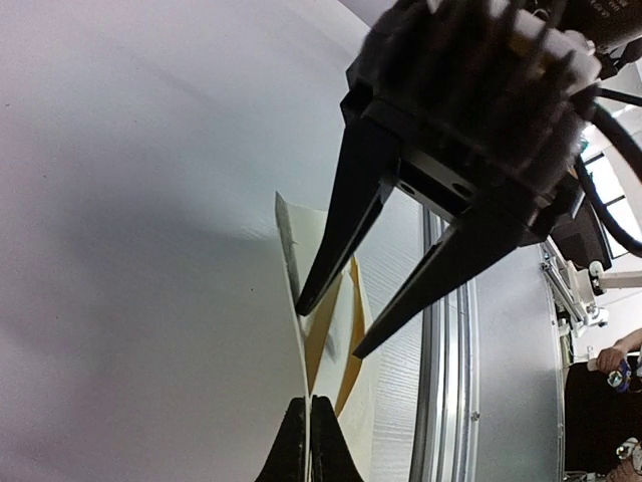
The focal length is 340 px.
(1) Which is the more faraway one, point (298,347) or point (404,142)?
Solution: point (298,347)
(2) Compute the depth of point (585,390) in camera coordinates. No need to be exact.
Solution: 666 mm
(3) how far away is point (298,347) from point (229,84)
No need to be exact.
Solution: 235 mm
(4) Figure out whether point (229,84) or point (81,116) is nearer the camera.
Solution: point (81,116)
